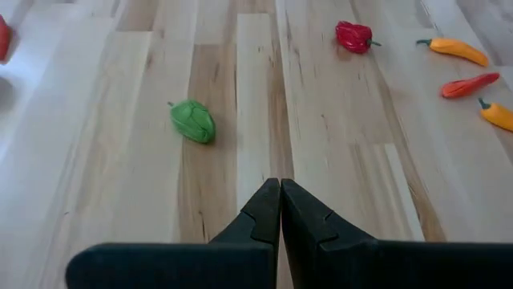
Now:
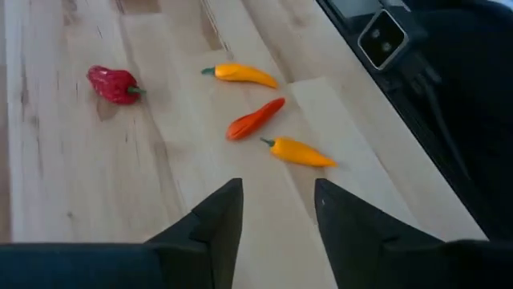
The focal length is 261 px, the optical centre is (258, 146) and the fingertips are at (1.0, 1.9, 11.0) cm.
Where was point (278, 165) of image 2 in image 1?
[487, 127]
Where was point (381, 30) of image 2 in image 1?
out of view
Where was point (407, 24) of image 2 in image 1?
out of view
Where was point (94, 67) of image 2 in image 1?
[343, 21]
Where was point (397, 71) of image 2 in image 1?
out of view
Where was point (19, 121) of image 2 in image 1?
[287, 50]
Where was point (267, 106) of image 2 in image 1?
[482, 76]
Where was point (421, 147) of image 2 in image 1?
out of view
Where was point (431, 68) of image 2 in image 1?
out of view
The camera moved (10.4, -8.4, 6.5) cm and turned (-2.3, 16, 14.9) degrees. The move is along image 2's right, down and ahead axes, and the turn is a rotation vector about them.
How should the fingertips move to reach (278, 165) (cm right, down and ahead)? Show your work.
Match in image 1: (487, 127)
Lens distortion: small
With the camera's turn undone = (487, 127) rotated by (2.3, -16, -14.9) degrees = (372, 80)
Disparity in x = 372 - 278 = 94 px
Pixels from centre = 372 - 258 = 114 px
Depth = (focal length · move right - pixels from centre · move ahead) / disparity = (261 · 10.4 - 114 · 6.5) / 94 = (2714.4 - 741) / 94 = 1973.4 / 94 = 21.0 cm
Right of the camera = (x - centre x) · depth / focal length = (278 - 258) · 21.0 / 261 = 1.6 cm
Down from the camera = (y - centre y) · depth / focal length = (165 - 146) · 21.0 / 261 = 1.5 cm
From the fingertips = (right, down, depth) - fingertips = (1.6, 1.5, 21.0) - (1.0, 1.9, 11.0) = (0.6, -0.4, 10.0) cm
Between the fingers? no
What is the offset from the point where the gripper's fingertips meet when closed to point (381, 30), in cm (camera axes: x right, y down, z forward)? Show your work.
Match in image 1: out of view, so can't triangulate
Estimated depth ≈ 24.5 cm
Right of the camera ≈ 11.7 cm
Down from the camera ≈ -11.1 cm
From the fingertips = (right, down, depth) - fingertips = (11.7, -11.1, 24.5) - (1.0, 1.9, 11.0) = (10.7, -13.0, 13.5) cm
Between the fingers? no
